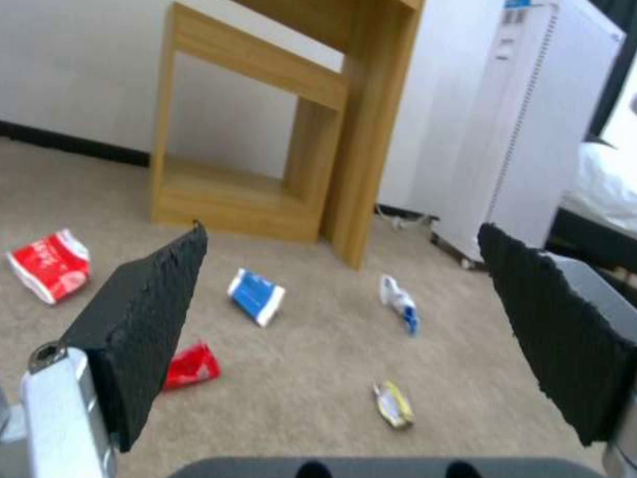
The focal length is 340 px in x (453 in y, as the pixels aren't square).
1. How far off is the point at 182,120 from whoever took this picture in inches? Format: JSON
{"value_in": 55.3}
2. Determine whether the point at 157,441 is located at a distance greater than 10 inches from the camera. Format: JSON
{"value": true}
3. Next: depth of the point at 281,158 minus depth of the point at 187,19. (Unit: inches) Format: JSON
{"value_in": 28.5}
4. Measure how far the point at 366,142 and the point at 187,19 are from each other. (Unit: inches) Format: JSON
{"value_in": 24.0}
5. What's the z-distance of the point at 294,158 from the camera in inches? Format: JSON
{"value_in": 56.3}
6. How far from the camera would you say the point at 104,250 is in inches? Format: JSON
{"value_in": 32.0}
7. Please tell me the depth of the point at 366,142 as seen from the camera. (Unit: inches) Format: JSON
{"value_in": 45.6}
